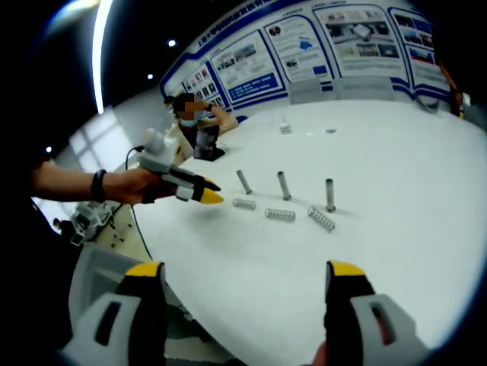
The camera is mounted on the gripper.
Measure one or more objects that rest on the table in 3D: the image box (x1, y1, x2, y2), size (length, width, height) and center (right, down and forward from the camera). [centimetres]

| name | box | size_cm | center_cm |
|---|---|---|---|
| metal pin | [326, 178, 336, 213] | [1.2, 1.2, 5.5] | [12.9, 2.1, 21.3] |

